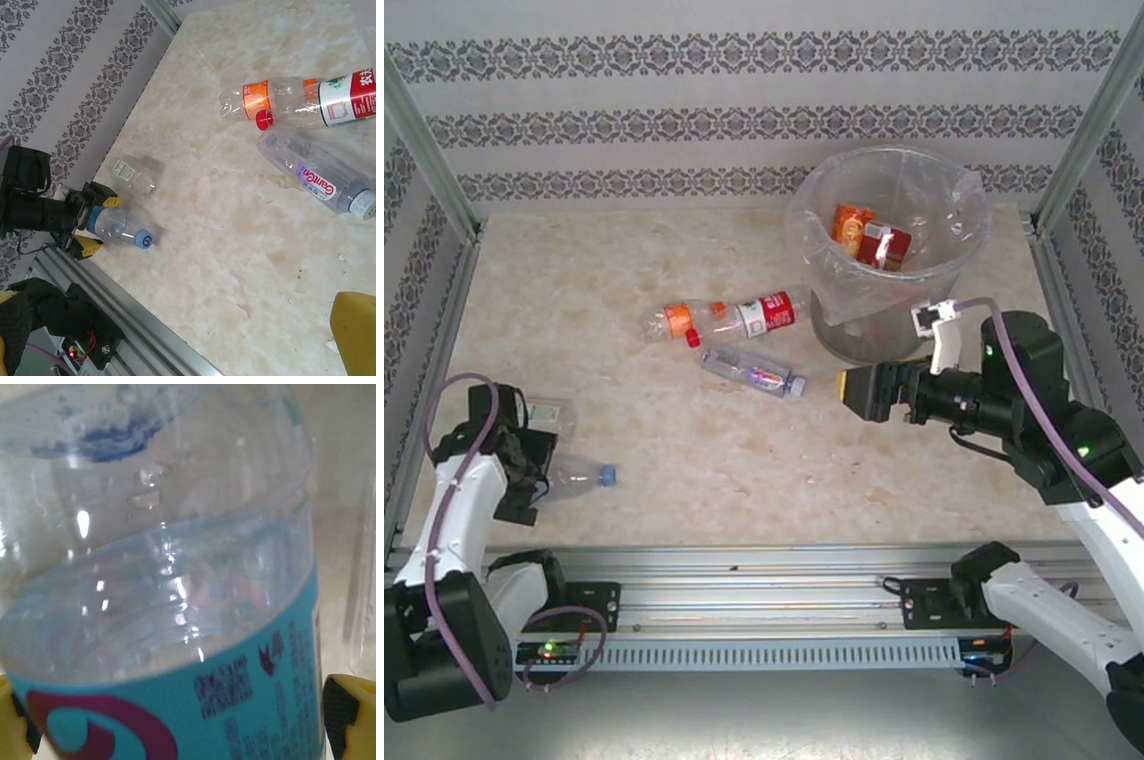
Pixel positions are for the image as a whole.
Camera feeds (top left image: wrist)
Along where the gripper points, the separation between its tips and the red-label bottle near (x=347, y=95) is 33 cm.
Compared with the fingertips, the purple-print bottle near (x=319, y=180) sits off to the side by 17 cm to the right.
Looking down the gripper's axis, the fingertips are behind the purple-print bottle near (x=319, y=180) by 27 cm.
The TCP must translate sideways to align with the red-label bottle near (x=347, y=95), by 21 cm to the right.
